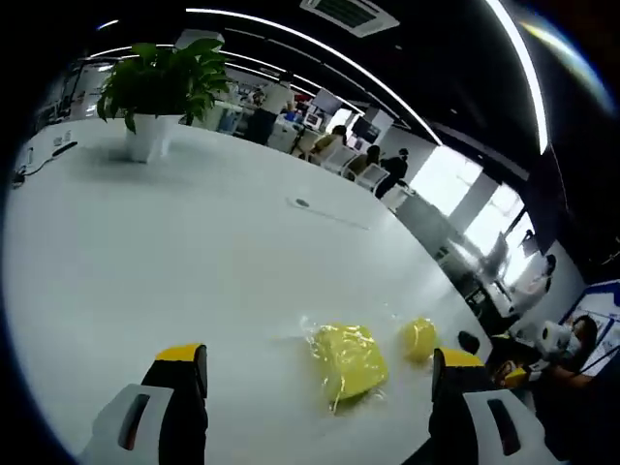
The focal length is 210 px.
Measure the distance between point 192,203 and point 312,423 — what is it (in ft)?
1.253

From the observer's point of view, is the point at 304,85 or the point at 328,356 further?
the point at 304,85

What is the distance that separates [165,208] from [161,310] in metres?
0.195

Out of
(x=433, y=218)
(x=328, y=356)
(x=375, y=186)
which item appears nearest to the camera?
(x=328, y=356)

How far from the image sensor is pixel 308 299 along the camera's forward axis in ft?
0.969

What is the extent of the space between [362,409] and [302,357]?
0.101m

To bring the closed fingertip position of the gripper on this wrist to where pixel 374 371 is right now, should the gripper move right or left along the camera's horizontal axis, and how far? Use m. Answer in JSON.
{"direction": "right", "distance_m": 0.064}

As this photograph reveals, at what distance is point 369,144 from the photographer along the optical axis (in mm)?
3394

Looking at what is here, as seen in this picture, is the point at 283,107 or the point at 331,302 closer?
the point at 331,302

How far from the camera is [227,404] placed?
134 mm

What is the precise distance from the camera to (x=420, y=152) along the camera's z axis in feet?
15.836

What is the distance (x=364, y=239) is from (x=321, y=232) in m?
0.162

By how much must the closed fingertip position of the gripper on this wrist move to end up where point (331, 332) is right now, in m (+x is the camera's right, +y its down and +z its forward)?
(0.015, 0.039, 0.092)

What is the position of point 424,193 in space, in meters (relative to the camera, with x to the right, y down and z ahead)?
(2.765, -1.575, 4.782)

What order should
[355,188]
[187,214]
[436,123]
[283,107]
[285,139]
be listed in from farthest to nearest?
[436,123], [285,139], [283,107], [355,188], [187,214]

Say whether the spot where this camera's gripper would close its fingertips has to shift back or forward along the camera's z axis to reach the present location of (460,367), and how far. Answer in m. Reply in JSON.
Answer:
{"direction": "back", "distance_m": 0.052}

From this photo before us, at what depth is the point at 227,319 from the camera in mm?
205

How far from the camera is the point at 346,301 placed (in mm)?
335

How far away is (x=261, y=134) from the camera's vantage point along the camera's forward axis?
2215 millimetres

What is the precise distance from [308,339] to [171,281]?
18.3 centimetres

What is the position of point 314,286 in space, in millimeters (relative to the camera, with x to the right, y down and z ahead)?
(-10, 54, 325)

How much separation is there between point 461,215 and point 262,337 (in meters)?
5.158

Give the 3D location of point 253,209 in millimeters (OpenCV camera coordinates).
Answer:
(-139, -89, 403)

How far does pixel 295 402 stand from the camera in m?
0.168

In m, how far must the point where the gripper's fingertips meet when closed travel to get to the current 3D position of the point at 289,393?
0.111

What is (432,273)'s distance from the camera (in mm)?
697
